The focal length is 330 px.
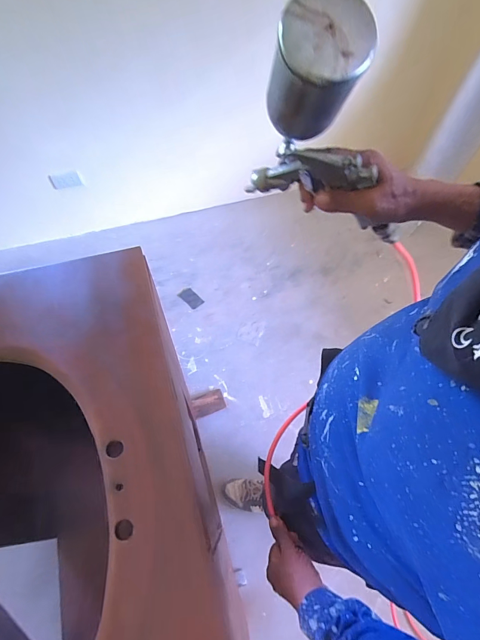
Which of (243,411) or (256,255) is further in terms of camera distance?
(256,255)

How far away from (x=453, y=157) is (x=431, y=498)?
2.045m

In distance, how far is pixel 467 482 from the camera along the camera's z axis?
0.149 m

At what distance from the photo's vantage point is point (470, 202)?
1.252ft

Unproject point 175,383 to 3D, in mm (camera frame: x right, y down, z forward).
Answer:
(-107, 108, 545)

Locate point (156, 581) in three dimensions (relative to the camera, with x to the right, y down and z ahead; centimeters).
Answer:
(-10.0, 31.3, 37.3)

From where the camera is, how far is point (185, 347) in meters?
1.605

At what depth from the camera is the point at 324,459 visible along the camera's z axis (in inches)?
13.65

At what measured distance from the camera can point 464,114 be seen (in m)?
1.616

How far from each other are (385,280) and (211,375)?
1104 mm

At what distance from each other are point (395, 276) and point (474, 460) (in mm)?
1927

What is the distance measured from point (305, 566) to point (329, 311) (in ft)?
4.640

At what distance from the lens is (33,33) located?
3.525ft

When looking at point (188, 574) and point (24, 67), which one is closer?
point (188, 574)

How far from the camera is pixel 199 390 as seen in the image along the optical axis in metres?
1.487

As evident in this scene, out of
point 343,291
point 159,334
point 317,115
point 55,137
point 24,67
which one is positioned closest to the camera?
point 317,115

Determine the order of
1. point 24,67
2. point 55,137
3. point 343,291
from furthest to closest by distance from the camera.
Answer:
point 343,291 > point 55,137 > point 24,67

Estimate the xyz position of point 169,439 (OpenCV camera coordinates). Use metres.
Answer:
(-0.108, 0.183, 0.491)

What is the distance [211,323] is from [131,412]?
1204mm

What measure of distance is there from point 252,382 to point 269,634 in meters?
0.922

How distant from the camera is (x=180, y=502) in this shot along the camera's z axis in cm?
44.0

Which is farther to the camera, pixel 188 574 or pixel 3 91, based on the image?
pixel 3 91

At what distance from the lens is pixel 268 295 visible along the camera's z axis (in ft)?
5.832
